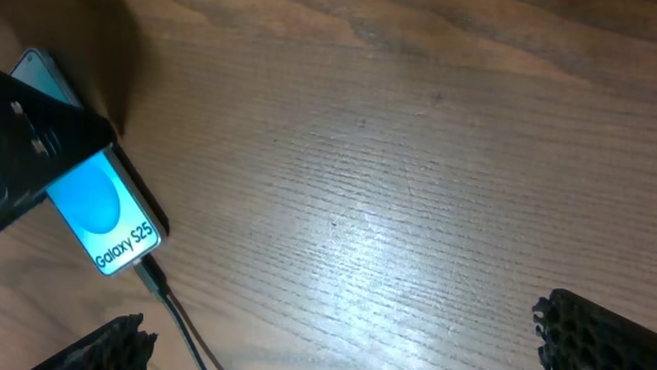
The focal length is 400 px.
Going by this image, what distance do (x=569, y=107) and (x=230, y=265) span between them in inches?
8.00

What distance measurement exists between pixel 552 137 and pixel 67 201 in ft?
0.96

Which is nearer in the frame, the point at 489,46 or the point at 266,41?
the point at 489,46

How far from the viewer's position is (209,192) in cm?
24.3

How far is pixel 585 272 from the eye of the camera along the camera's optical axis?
0.624 feet

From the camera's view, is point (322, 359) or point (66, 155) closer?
point (66, 155)

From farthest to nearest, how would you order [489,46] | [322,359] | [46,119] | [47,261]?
[47,261] > [322,359] > [46,119] > [489,46]

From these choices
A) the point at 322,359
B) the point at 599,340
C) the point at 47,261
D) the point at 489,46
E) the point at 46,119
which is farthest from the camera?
the point at 47,261

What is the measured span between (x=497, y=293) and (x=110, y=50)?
25.9cm

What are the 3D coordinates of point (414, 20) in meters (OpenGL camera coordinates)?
(0.040, 0.076, -0.186)

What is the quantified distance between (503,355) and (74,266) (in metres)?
0.30

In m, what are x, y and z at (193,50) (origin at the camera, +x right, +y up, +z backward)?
(-0.075, 0.075, -0.222)

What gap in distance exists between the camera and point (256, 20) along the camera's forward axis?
0.21 metres

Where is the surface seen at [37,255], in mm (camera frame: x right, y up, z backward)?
(-225, -54, -305)

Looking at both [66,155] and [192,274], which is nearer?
[66,155]

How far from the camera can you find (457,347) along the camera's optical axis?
220mm

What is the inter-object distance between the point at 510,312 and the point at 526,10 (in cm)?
14.5

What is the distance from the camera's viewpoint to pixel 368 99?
20.1 cm

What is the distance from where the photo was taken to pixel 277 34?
206 mm

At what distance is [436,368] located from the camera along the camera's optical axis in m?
0.23

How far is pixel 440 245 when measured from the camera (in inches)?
8.20

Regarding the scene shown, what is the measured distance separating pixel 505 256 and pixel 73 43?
0.914 feet

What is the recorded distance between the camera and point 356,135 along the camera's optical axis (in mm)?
207
